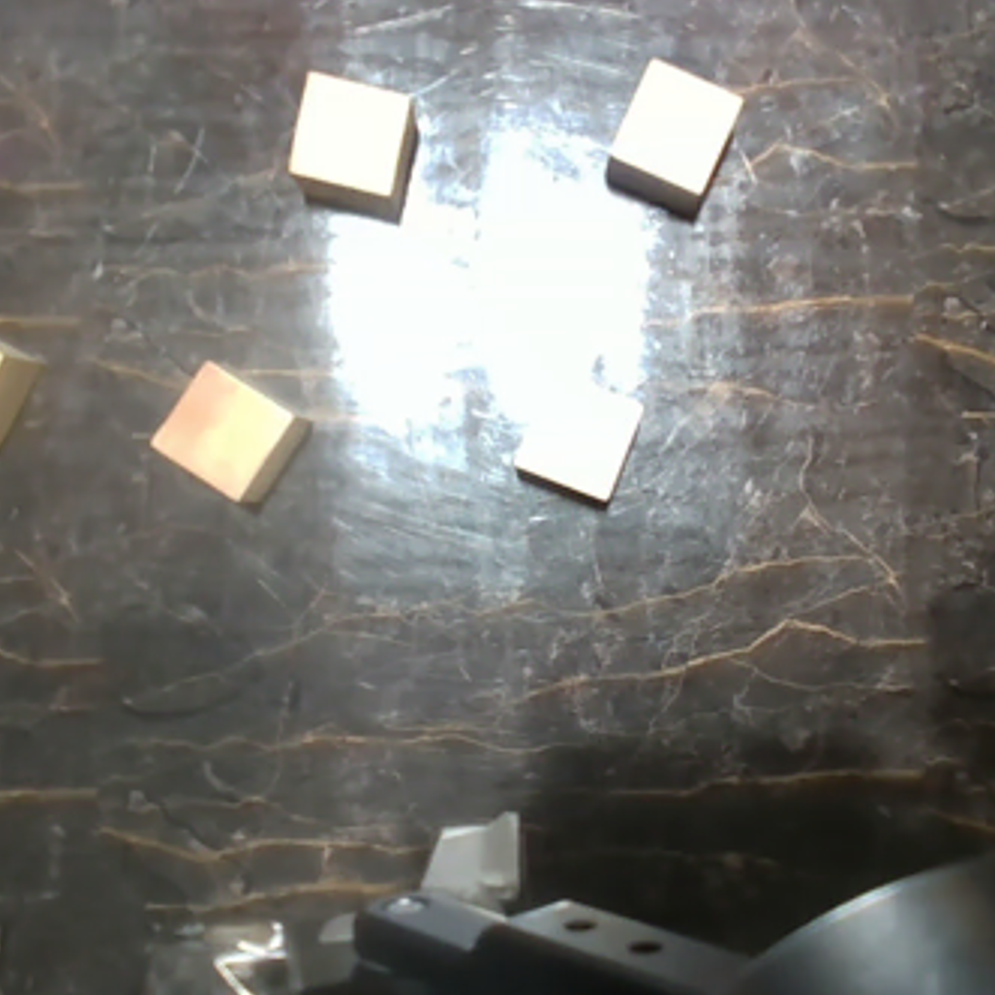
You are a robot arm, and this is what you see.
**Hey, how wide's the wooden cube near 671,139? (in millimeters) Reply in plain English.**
Around 29 millimeters, I'd say.

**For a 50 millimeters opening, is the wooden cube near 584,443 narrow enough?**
Yes

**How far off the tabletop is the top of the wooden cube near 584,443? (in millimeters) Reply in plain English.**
Its top is 30 millimeters up.

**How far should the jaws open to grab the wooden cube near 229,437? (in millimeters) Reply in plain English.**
Around 34 millimeters, I'd say.

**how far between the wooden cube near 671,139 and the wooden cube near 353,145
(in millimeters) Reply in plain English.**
My estimate is 92 millimeters.

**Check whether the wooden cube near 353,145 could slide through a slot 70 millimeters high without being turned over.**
Yes

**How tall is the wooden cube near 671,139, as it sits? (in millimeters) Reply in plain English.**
I'd say 30 millimeters.

